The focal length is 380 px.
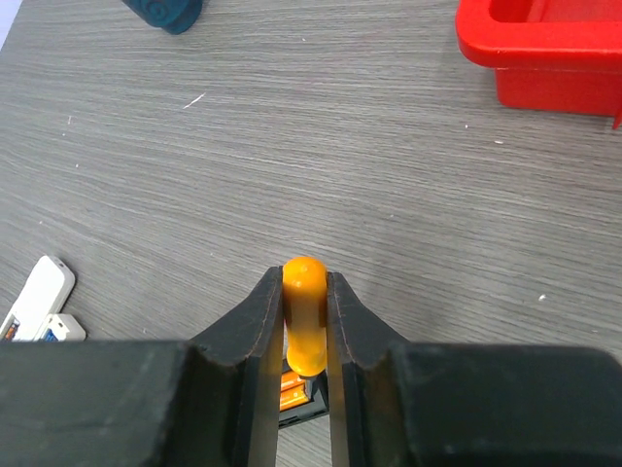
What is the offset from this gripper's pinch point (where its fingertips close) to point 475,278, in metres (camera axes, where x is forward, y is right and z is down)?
(0.060, 0.093, 0.007)

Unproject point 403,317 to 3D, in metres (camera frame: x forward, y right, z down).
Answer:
(0.220, 0.053, 0.049)

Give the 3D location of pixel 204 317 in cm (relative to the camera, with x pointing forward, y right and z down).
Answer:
(28.1, -8.0, 6.2)

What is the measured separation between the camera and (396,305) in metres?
0.224

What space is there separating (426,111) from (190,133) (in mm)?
201

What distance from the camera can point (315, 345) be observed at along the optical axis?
147mm

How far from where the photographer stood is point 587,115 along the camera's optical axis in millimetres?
204

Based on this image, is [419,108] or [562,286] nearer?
[562,286]

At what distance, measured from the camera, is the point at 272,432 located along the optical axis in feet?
0.293

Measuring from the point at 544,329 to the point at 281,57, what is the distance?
26.6 cm

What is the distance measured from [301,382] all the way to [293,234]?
0.096 meters

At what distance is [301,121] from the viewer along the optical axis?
285 mm

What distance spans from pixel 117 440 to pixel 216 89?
1.123 ft

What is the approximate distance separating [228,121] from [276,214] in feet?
0.331

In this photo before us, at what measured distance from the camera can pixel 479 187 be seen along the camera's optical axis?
219 mm

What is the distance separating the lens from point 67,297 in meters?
0.353

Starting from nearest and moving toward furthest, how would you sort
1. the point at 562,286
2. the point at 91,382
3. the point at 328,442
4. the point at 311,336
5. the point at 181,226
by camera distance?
the point at 91,382
the point at 311,336
the point at 562,286
the point at 328,442
the point at 181,226

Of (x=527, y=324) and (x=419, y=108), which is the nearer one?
(x=527, y=324)

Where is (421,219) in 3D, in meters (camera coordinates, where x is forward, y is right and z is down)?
(0.230, 0.066, -0.008)

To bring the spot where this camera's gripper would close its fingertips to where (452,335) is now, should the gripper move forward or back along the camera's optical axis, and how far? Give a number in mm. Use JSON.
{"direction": "forward", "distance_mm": 58}

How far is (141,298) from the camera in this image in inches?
12.33

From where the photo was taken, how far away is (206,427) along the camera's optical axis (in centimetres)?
4.7

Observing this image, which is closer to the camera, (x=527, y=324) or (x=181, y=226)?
(x=527, y=324)

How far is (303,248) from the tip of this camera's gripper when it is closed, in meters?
0.110

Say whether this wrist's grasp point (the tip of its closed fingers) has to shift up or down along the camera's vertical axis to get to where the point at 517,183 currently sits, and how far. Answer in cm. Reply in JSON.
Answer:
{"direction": "up", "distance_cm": 4.6}

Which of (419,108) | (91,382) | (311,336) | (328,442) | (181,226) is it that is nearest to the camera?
(91,382)

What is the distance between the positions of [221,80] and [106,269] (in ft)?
0.646
